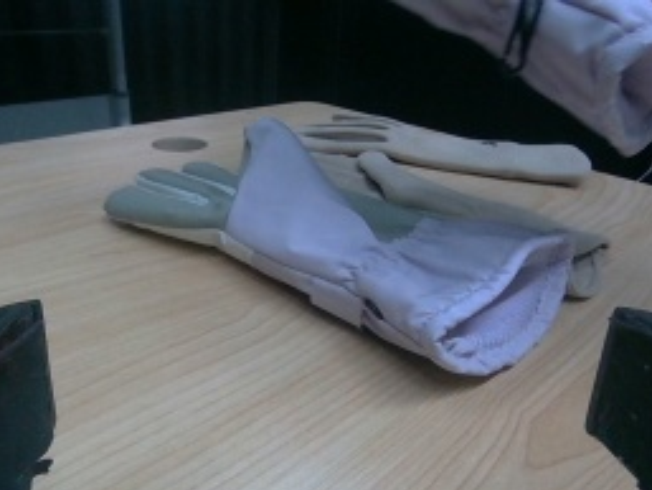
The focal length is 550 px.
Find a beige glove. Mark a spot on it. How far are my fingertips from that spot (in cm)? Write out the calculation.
Where the fingertips would meet: at (315, 341), depth ≈ 11.4 cm
Beige glove: at (554, 163), depth ≈ 44.0 cm
Ahead = object depth - fingertip depth = 44.0 - 11.4 = 32.6 cm
Right of the fingertips ≈ 21.9 cm
Down from the fingertips ≈ -12.1 cm
Distance = sqrt(ahead^2 + right^2 + down^2) = sqrt(32.6^2 + 21.9^2 + (-12.1)^2) = 41.1 cm
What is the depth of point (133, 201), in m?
0.314
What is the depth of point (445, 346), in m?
0.201
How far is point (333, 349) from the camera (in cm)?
23.2
